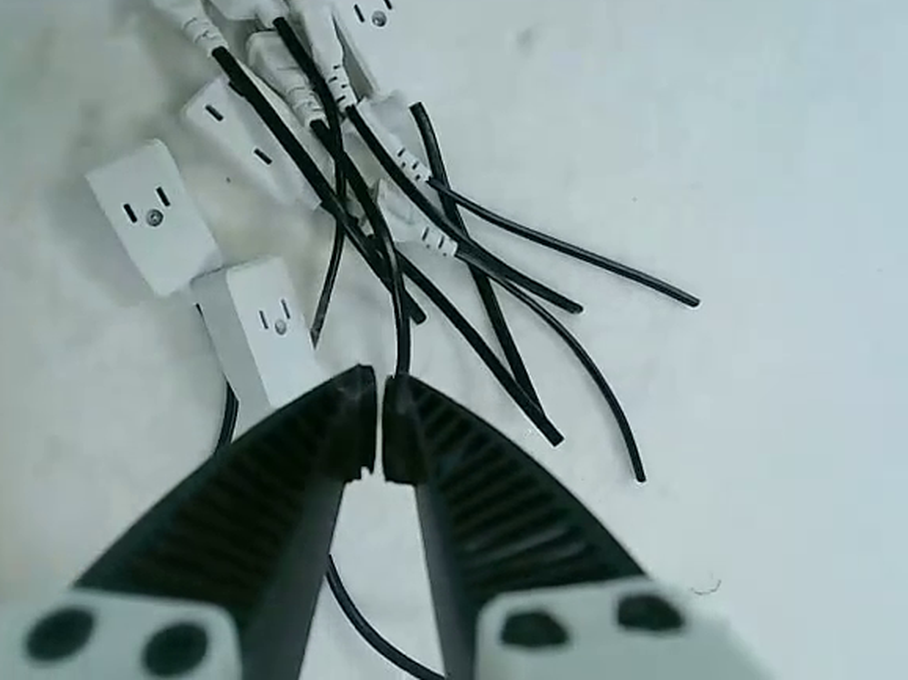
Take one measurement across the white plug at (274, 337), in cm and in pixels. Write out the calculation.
Physical span ≈ 3.1 cm
Edges: (218, 355), (307, 327)
Span in pixels = sqrt((307 - 218)^2 + (355 - 327)^2) = 93 px
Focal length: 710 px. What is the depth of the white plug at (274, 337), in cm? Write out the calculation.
Distance from the camera = focal length * physical span / span in pixels = 710 * 3.1 / 93 = 23.7 cm
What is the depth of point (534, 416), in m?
0.274
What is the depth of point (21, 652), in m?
0.069
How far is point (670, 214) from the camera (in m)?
0.303
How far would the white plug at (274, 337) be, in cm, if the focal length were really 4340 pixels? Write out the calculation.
Distance from the camera = focal length * physical span / span in pixels = 4340 * 3.1 / 93 = 144.7 cm
